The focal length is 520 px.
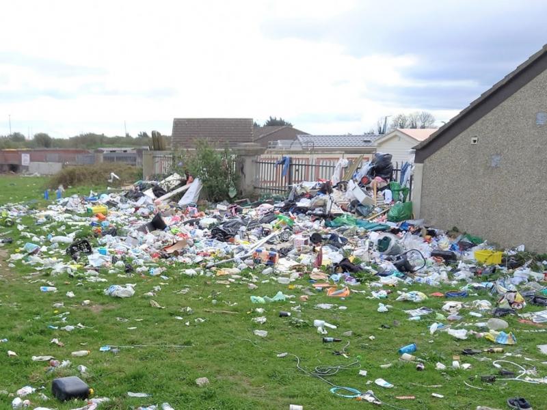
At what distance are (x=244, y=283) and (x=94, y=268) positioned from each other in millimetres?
2500

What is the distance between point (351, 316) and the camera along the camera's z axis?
20.5ft

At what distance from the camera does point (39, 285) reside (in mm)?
7344

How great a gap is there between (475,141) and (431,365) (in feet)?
23.5

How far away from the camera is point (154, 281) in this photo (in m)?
7.80

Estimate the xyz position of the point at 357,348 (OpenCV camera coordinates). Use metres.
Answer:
(0.84, 1.43, 5.16)

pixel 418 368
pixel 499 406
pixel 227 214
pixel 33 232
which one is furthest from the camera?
pixel 227 214

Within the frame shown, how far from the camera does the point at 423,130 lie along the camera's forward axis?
35.4 metres

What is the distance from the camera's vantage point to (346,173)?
48.8 feet

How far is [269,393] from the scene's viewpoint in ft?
13.4

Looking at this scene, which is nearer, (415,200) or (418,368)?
(418,368)

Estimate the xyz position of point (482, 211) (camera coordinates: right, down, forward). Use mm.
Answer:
(4191, 130, 10398)

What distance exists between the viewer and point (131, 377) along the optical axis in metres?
4.26

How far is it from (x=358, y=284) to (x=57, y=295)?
4.28 m

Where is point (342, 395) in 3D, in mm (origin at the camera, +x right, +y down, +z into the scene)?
(542, 1487, 4047)

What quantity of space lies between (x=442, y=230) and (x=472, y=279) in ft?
10.3

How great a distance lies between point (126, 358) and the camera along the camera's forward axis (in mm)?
4738

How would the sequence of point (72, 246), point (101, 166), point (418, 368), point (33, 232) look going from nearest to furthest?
point (418, 368) < point (72, 246) < point (33, 232) < point (101, 166)

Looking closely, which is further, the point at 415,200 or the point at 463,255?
the point at 415,200

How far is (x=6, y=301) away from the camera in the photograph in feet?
21.3

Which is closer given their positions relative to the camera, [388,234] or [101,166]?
[388,234]

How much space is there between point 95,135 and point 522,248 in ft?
197

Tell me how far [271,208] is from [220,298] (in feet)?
24.4
